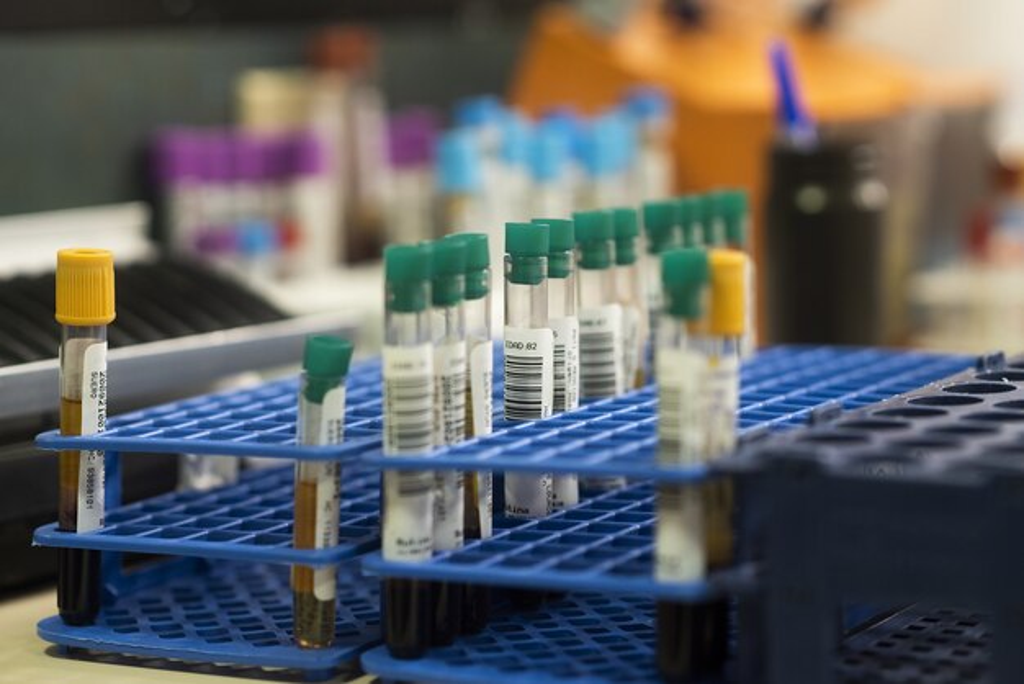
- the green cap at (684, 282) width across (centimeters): 1.1
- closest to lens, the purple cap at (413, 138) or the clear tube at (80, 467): clear tube
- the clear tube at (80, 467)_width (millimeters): 11
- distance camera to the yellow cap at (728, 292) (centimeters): 68.7
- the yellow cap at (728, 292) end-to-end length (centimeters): 2.0
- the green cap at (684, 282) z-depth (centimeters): 68.2
